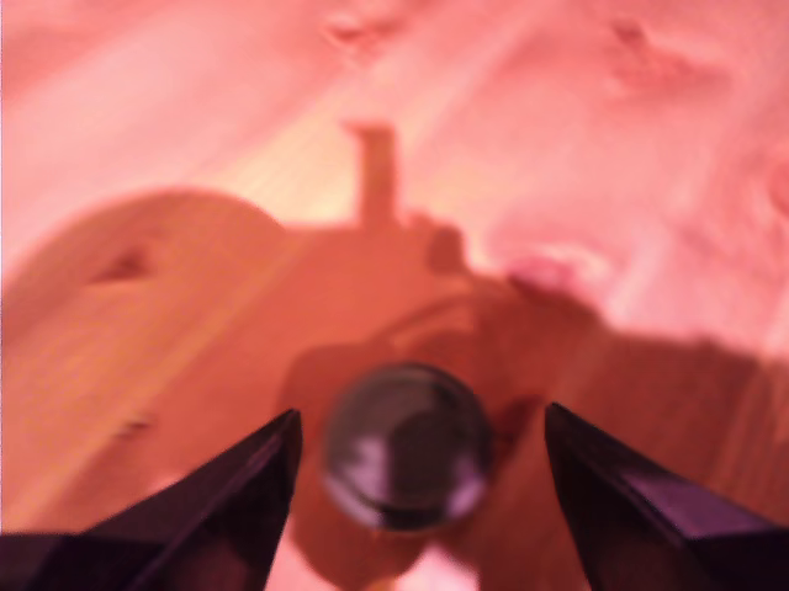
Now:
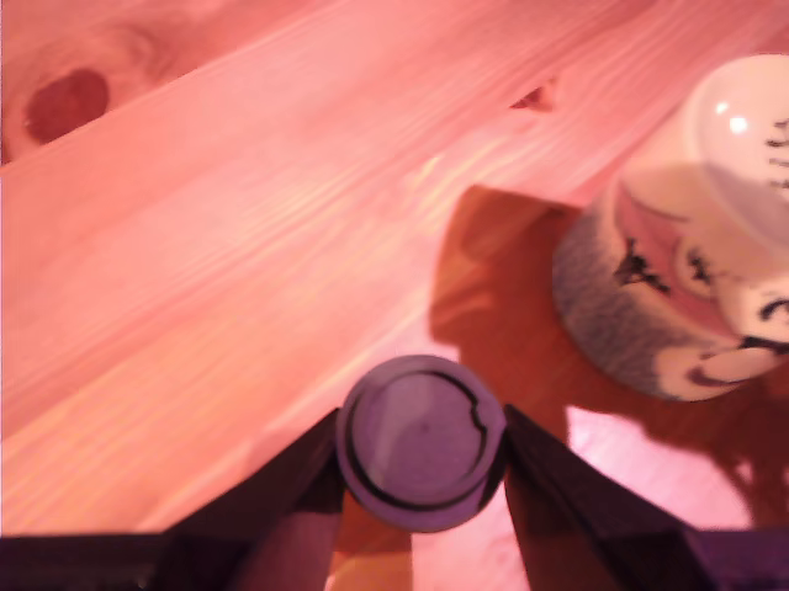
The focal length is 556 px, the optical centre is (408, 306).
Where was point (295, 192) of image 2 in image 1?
out of view
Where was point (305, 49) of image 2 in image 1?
out of view
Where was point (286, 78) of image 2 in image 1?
out of view
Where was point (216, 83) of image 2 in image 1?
out of view
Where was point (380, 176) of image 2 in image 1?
out of view
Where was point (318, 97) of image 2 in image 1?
out of view
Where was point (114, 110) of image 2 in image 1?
out of view
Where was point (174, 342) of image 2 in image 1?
out of view
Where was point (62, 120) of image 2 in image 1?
out of view
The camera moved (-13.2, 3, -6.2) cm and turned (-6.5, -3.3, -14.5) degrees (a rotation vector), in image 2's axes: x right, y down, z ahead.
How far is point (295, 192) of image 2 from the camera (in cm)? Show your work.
Same point in image 1: out of view, so can't triangulate
Depth by eye ≈ 21.9 cm
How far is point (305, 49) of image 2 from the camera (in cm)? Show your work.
Same point in image 1: out of view, so can't triangulate
Depth by eye ≈ 25.0 cm
